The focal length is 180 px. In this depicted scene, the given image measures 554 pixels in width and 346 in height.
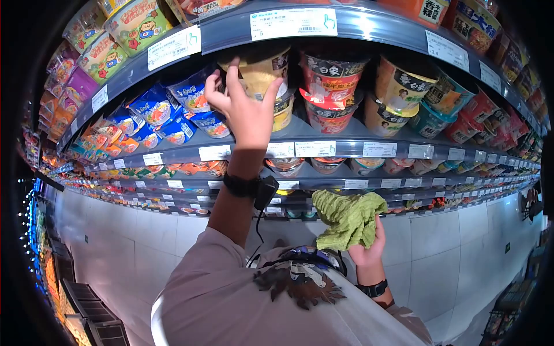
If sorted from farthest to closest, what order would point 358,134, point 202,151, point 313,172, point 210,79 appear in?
1. point 313,172
2. point 202,151
3. point 358,134
4. point 210,79

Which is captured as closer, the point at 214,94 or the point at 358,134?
the point at 214,94

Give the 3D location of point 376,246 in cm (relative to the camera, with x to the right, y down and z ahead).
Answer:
(20.3, 15.7, 33.5)

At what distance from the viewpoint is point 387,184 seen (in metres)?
0.632

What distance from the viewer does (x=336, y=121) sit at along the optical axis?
0.349m

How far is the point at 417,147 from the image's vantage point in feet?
1.229

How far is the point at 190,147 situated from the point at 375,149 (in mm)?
506

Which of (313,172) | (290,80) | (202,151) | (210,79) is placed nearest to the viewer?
(210,79)

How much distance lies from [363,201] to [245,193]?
9.27 inches

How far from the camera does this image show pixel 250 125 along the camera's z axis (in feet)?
0.884

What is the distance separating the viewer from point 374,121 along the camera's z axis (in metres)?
0.363

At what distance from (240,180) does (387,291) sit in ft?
1.467

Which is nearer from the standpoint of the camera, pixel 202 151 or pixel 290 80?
pixel 290 80

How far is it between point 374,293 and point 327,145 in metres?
0.385

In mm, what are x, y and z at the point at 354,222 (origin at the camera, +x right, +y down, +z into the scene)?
(143, 97, 341)

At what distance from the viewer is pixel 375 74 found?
0.909ft

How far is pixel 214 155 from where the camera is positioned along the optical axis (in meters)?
0.440

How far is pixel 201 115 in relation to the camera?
0.340 metres

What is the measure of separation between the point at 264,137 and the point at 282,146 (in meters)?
0.126

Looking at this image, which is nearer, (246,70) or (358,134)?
(246,70)

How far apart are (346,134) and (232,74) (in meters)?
0.290

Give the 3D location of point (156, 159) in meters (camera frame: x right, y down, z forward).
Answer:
(-0.416, -0.053, 0.461)

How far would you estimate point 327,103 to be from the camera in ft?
1.023
